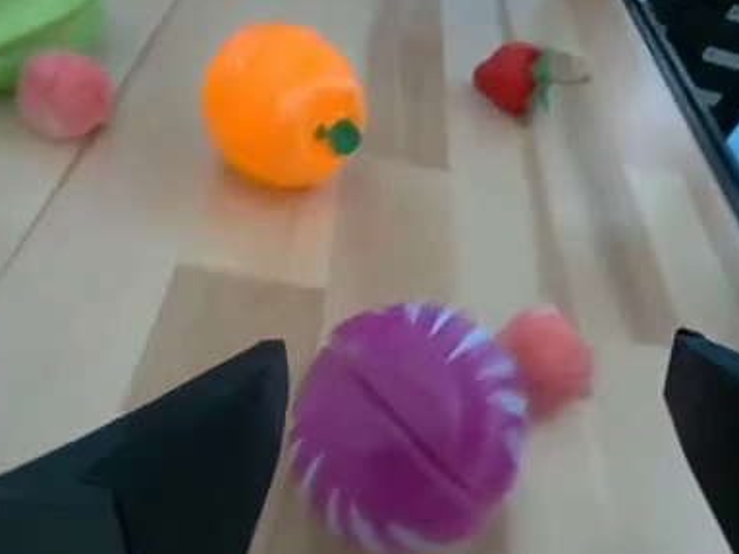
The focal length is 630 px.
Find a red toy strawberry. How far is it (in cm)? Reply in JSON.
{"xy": [514, 78], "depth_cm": 29.0}
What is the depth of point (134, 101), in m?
0.237
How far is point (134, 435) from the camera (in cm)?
7.0
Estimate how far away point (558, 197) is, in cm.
26.7
